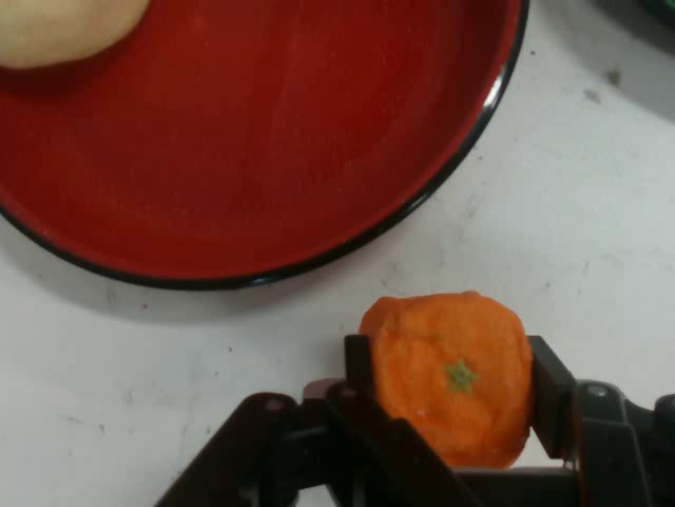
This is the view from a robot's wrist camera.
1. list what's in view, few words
red plate with black rim, pale rounded item, orange fruit-like toy, black gripper, dark edge of something top right
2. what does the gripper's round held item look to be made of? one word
Fabric
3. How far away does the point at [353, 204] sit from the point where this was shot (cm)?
Roughly 24.8 cm
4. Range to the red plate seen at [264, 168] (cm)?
Roughly 26.5 cm
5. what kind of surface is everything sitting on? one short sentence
It's a white, slightly scuffed and speckled flat surface.
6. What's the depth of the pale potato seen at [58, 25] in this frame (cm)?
Roughly 24.4 cm
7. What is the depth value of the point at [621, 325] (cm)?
Roughly 24.4 cm
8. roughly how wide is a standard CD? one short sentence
A standard CD is about 12 cm across.
